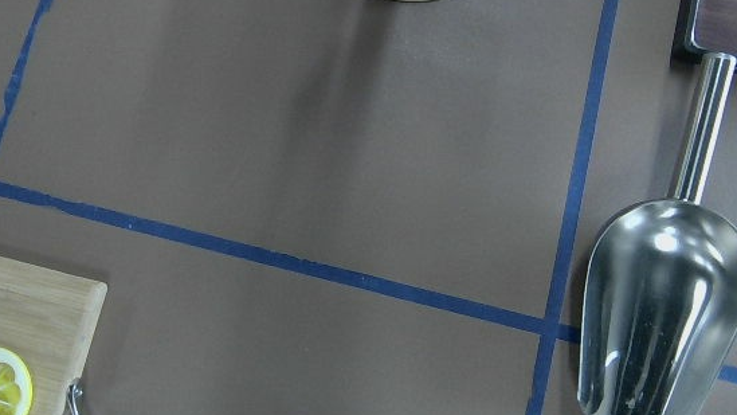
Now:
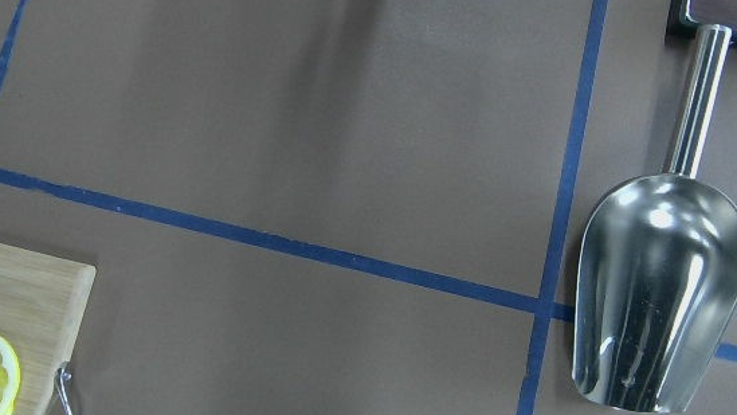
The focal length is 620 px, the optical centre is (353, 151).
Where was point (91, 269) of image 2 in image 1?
[103, 286]
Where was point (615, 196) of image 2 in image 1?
[621, 220]
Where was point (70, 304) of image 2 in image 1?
[82, 321]
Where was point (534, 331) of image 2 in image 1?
[540, 351]
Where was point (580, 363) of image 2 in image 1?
[585, 384]
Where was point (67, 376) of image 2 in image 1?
[79, 393]
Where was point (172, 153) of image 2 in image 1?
[183, 172]
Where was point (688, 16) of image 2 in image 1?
[692, 42]
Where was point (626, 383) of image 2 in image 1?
[630, 404]
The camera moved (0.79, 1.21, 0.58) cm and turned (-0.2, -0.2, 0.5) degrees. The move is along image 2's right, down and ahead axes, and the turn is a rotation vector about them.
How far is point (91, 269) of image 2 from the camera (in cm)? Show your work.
In image 1: (103, 286)
Lens distortion: small
Corrected for the turn = (103, 286) rotated by (0.2, 0.2, -0.5) degrees = (107, 286)
Disparity in y = 286 − 269 = 17 px
Pixels from centre = 286 − 151 = 135 px
Depth = (focal length × move down − pixels from centre × move ahead) / disparity = (620 × 1.21 − 135 × 0.58) / 17 = (750.2 − 78.3) / 17 = 671.9 / 17 = 39.5 cm
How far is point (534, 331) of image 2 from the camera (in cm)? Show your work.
In image 1: (540, 351)
Lens distortion: small
Corrected for the turn = (540, 351) rotated by (0.2, 0.2, -0.5) degrees = (544, 347)
Disparity in y = 347 − 331 = 16 px
Pixels from centre = 347 − 151 = 196 px
Depth = (focal length × move down − pixels from centre × move ahead) / disparity = (620 × 1.21 − 196 × 0.58) / 16 = (750.2 − 113.68) / 16 = 636.52 / 16 = 39.8 cm
